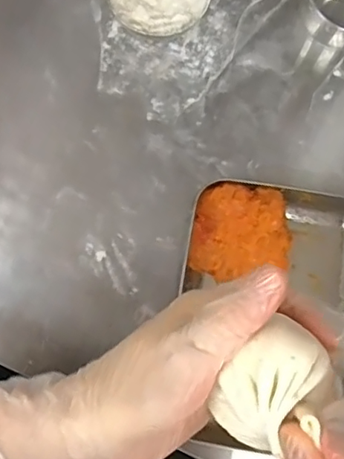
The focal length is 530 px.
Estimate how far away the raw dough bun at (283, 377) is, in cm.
23.6
